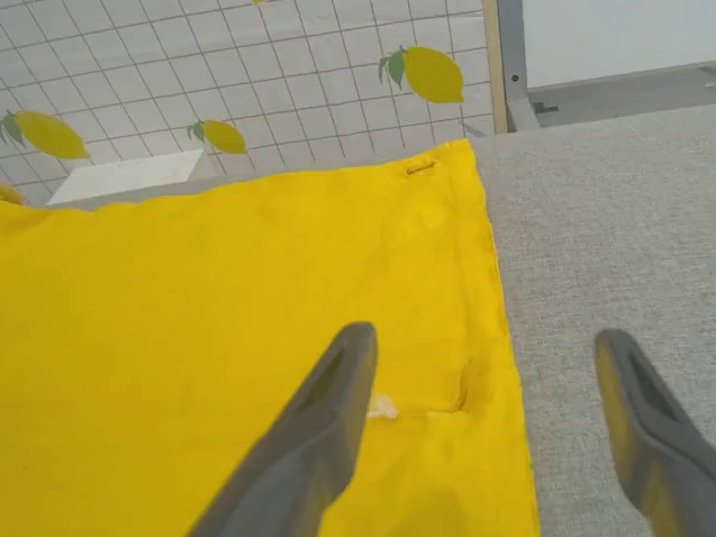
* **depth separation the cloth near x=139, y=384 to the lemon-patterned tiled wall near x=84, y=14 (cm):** 57.1
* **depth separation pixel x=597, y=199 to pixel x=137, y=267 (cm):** 4.5
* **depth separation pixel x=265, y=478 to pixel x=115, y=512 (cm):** 12.8
